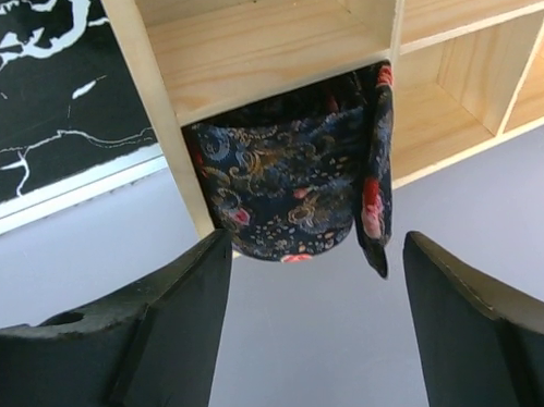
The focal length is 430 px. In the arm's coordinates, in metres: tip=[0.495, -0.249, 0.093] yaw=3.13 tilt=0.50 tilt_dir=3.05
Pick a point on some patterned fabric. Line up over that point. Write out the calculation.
Patterned fabric: at (291, 165)
Spot straight below the gripper: (307, 223)
Error right in the picture ~ -0.001 m
Error up in the picture ~ 0.026 m
Picture right, in the arm's axes = (cos(yaw), sin(yaw)) = (cos(3.13), sin(3.13)) = (-1.000, 0.012)
Picture up, in the arm's axes = (-sin(yaw), cos(yaw)) = (-0.012, -1.000)
Move = error right * picture right + error up * picture up = -0.001 * (-1.000, 0.012) + 0.026 * (-0.012, -1.000) = (0.001, -0.026) m
Target = tip + move = (0.495, -0.249) + (0.001, -0.026) = (0.496, -0.275) m
Distance to move = sqrt(0.001**2 + (-0.026)**2) = 0.026 m
Lined up before moving (within 0.02 m)? 0.026 >= 0.02, so no
